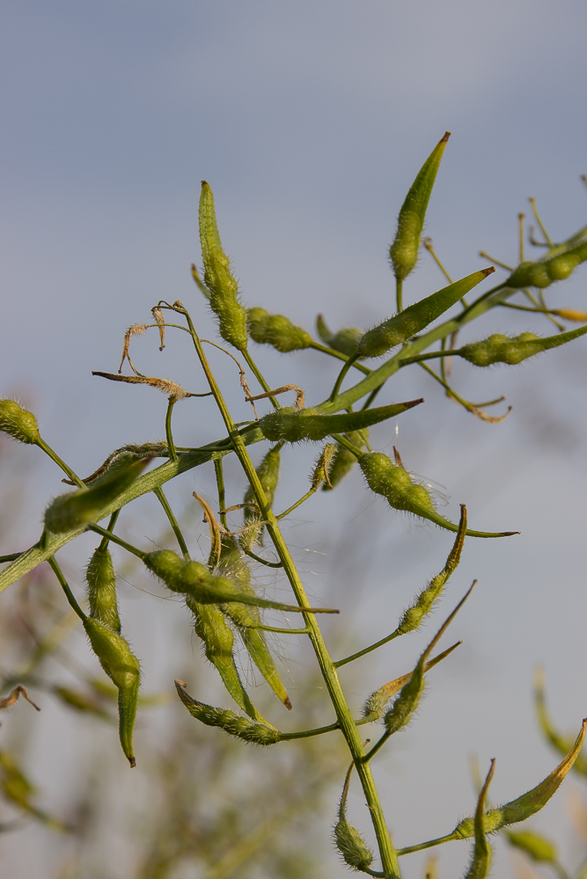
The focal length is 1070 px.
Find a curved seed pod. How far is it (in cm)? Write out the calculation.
Position in the image: (250, 618)
Opposite edges: (223, 535), (287, 708)
Apparent size = sqrt((287 - 223)^2 + (708 - 535)^2) = 184 px
Actual size: about 3.1 cm
Distance from the camera = focal length * actual size / apparent size = 1070 * 3.1 / 184 = 18.0 cm
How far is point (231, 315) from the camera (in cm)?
17.6
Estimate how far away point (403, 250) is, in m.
0.188
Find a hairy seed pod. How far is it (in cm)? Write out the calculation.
Position in the image: (221, 275)
Opposite edges: (201, 182), (238, 349)
Apparent size = sqrt((238 - 201)^2 + (349 - 182)^2) = 171 px
Actual size: about 2.8 cm
Distance from the camera = focal length * actual size / apparent size = 1070 * 2.8 / 171 = 17.5 cm
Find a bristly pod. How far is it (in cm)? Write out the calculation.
Position in the image: (207, 583)
Opposite edges: (143, 562), (335, 613)
Apparent size = sqrt((335 - 143)^2 + (613 - 562)^2) = 199 px
Actual size: about 2.9 cm
Distance from the camera = focal length * actual size / apparent size = 1070 * 2.9 / 199 = 15.6 cm
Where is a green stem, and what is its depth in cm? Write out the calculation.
Position in the image: (172, 520)
Opposite edges: (157, 486), (188, 560)
Apparent size = sqrt((188 - 157)^2 + (560 - 486)^2) = 80 px
Actual size: about 1.3 cm
Distance from the camera = focal length * actual size / apparent size = 1070 * 1.3 / 80 = 17.4 cm
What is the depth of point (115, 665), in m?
0.171
